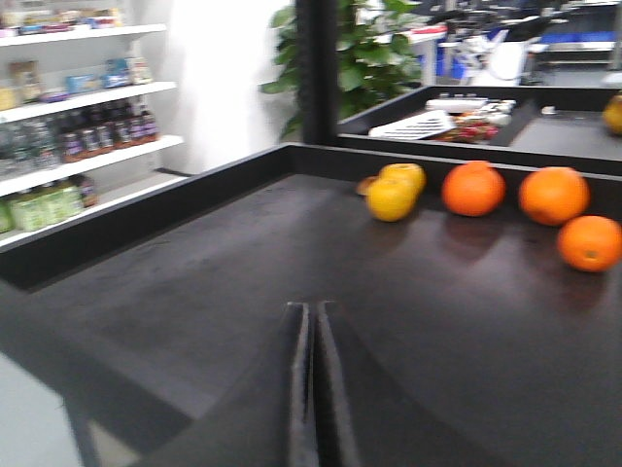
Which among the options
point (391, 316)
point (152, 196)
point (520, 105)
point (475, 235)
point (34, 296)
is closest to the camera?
point (391, 316)

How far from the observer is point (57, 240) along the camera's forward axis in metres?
0.74

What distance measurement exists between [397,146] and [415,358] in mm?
676

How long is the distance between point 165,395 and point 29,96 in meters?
2.46

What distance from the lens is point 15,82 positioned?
2.36 metres

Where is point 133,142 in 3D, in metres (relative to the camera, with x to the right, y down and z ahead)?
(-0.966, -0.420, 2.663)

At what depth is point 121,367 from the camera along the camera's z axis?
44.1 cm

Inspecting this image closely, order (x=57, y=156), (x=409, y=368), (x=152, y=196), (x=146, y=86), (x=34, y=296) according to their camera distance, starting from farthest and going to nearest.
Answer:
(x=146, y=86) > (x=57, y=156) > (x=152, y=196) > (x=34, y=296) > (x=409, y=368)

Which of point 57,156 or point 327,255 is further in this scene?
point 57,156

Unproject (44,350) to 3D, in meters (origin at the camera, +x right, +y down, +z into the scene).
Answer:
(-0.290, 0.145, 0.533)

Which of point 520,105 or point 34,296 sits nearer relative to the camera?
point 34,296

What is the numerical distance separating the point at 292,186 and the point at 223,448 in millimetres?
1026

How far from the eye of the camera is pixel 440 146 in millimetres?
1050

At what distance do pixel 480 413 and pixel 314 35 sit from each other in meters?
0.86

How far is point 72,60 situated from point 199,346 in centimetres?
259.9

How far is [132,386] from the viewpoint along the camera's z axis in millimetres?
429

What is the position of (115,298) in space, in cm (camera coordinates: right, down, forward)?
(-27.1, 11.1, 67.8)

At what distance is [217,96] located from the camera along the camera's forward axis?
2.77 metres

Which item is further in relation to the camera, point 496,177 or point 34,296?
point 496,177

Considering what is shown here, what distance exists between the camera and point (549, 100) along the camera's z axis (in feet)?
5.06

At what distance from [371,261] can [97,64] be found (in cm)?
259.2

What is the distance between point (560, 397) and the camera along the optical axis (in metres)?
0.46

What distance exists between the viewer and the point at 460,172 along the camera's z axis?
847mm
